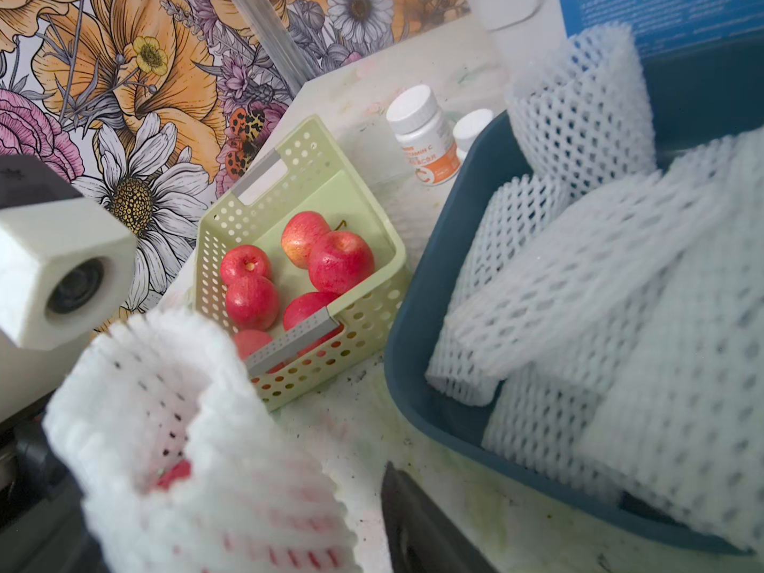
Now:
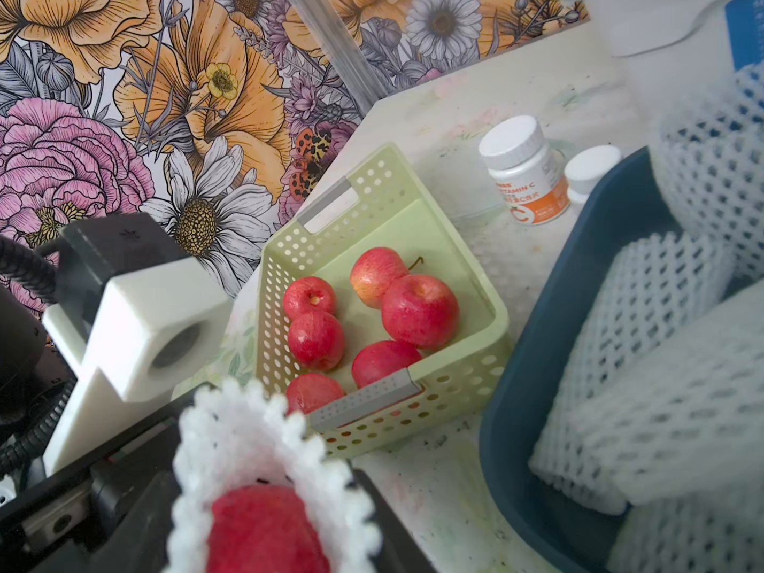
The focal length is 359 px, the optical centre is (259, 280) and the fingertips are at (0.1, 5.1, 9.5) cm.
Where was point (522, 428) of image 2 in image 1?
[419, 346]
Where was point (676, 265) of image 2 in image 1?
[528, 200]
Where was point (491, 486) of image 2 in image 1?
[394, 396]
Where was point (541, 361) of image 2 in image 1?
[433, 289]
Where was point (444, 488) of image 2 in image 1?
[364, 414]
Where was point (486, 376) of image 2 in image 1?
[393, 310]
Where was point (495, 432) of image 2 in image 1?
[397, 349]
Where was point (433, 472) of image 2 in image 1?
[355, 402]
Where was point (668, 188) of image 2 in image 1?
[521, 139]
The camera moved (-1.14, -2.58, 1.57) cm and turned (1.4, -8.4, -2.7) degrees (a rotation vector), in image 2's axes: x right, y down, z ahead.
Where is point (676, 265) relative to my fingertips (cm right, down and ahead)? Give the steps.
In image 1: (528, 200)
Lens distortion: small
Without the rotation = (528, 200) rotated by (-1.4, 8.4, 2.7) degrees = (623, 215)
Shift in x = 623 − 676 = -53 px
Pixels from centre = 623 − 259 = 364 px
Depth = (focal length × move right − pixels from centre × move ahead) / shift = (359 × (-1.14) − 364 × 1.57) / (-53) = (-409.26 − 571.48) / (-53) = -980.74 / (-53) = 18.5 cm
Right of the camera = (x − centre x) × depth / focal length = (676 − 259) × 18.5 / 359 = 21.5 cm
Down from the camera = (y − centre y) × depth / focal length = (265 − 280) × 18.5 / 359 = -0.8 cm
From the fingertips = (right, down, depth) − fingertips = (21.5, -0.8, 18.5) − (0.1, 5.1, 9.5) = (21.4, -5.9, 9.0) cm
If I closed now, would that point be between the fingertips? no
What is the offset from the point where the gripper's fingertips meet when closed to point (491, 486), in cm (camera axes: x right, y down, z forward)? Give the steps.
In image 1: (394, 396)
Lens distortion: small
Without the rotation = (394, 396) rotated by (-1.4, 8.4, 2.7) degrees = (453, 422)
Shift in y = 422 − 486 = -64 px
Pixels from centre = 422 − 280 = 142 px
Depth = (focal length × move down − pixels from centre × move ahead) / shift = (359 × (-2.58) − 142 × 1.57) / (-64) = (-926.22 − 222.94) / (-64) = -1149.16 / (-64) = 18.0 cm
Right of the camera ≈ 11.6 cm
Down from the camera ≈ 9.6 cm
From the fingertips = (right, down, depth) − fingertips = (11.6, 9.6, 18.0) − (0.1, 5.1, 9.5) = (11.5, 4.5, 8.5) cm
If I closed now, would that point be between the fingertips? no
